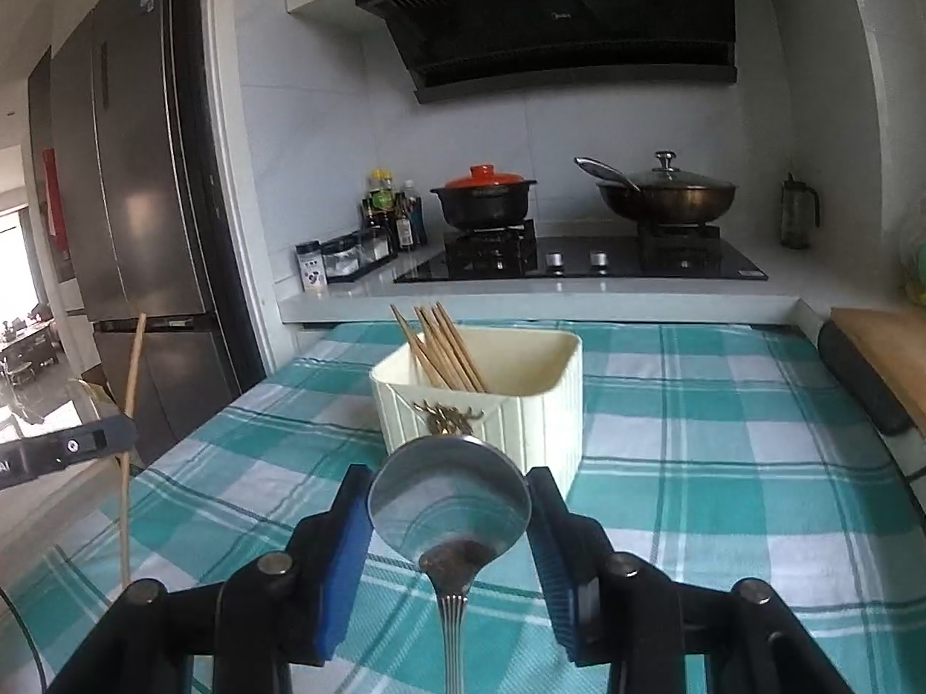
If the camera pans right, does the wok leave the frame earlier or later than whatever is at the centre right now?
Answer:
Later
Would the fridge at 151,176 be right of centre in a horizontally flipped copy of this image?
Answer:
Yes
